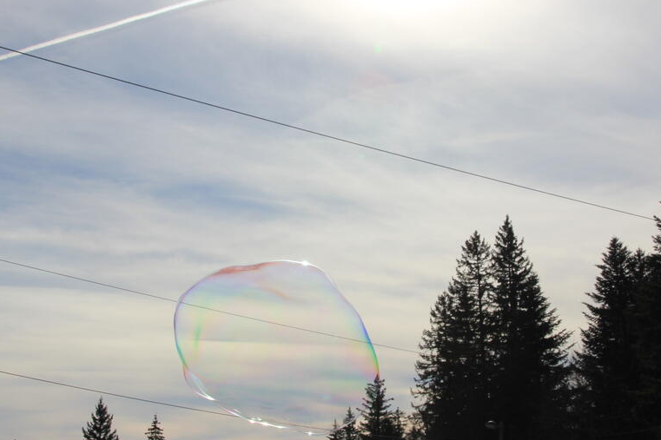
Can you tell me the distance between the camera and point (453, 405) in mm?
48352

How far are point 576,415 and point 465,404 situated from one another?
7803 mm

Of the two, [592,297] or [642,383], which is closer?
[642,383]

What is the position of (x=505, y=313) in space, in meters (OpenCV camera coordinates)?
(12.24, 6.55, 52.18)

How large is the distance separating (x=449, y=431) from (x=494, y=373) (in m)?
4.90

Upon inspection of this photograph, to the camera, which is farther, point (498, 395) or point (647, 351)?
point (498, 395)

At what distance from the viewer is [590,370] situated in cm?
4794

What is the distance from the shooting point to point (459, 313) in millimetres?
52841

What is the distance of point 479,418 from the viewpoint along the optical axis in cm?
4764

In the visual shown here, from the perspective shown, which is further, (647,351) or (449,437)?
(449,437)

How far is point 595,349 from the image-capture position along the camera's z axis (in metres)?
48.8

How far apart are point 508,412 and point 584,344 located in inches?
276

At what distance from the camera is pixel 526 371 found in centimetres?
4964

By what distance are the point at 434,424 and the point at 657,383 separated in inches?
765

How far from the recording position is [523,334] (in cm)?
5152

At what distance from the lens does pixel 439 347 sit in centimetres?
5216

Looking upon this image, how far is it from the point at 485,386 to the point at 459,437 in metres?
3.91

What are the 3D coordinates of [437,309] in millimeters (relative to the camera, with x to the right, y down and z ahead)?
(7842, 6568, 55007)

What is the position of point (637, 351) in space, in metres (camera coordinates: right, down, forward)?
(14.23, 6.11, 34.43)

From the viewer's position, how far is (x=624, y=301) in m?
48.5

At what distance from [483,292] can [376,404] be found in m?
13.0
